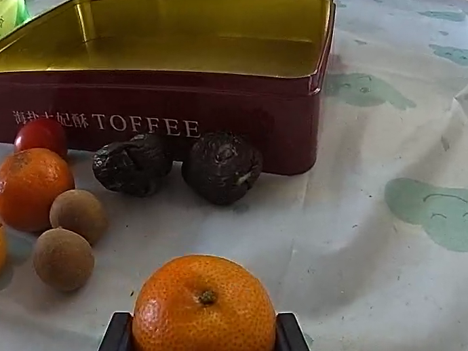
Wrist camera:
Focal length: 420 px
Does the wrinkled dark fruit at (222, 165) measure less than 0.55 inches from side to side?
no

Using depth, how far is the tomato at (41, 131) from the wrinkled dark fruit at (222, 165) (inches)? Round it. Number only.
4

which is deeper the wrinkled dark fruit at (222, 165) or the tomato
tomato

